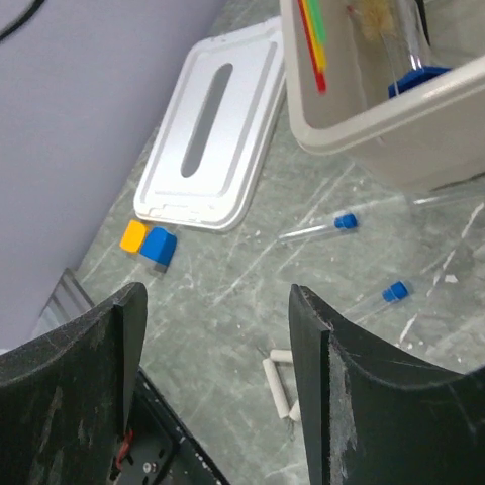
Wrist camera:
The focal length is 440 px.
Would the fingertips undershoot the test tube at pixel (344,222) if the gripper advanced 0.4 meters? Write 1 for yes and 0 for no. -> 0
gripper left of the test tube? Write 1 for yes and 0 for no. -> 1
